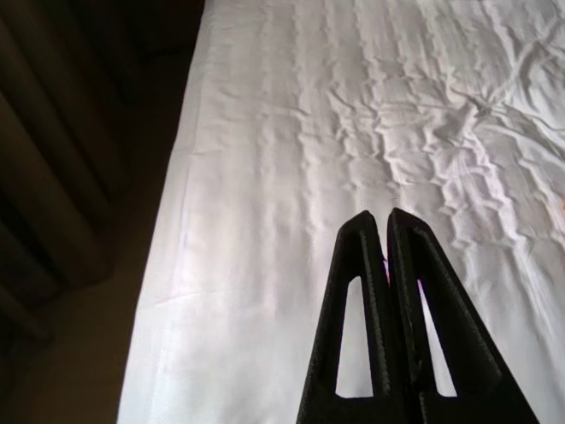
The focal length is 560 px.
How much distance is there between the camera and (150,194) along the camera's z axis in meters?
1.69

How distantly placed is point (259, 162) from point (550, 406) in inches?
20.87

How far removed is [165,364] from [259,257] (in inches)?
7.05

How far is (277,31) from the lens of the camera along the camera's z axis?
1.13 m

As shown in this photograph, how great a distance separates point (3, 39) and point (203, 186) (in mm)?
603

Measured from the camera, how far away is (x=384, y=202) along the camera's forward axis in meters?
0.75

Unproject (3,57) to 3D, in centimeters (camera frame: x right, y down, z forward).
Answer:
(-54.0, -29.8, 114.9)

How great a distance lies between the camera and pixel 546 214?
687 mm

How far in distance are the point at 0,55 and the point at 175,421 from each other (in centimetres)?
88.6

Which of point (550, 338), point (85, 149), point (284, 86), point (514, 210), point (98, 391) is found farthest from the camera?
point (85, 149)

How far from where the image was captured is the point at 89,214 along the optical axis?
1558 mm

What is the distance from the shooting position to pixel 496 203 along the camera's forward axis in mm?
716

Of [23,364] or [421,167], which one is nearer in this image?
[421,167]

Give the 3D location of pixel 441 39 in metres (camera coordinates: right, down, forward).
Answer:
(0.293, -0.316, 1.016)

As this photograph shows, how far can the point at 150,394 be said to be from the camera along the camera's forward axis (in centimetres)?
59.3

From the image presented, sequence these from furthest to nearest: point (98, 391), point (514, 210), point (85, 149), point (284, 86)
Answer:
point (85, 149) → point (98, 391) → point (284, 86) → point (514, 210)

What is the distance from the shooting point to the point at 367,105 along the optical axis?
916 millimetres

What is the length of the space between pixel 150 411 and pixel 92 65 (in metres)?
1.51

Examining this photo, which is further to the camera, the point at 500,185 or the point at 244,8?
the point at 244,8

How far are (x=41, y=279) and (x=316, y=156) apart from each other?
757 millimetres

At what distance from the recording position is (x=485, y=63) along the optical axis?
93.9cm

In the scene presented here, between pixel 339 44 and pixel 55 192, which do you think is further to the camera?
pixel 55 192

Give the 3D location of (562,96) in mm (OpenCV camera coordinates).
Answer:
(436, -181, 836)
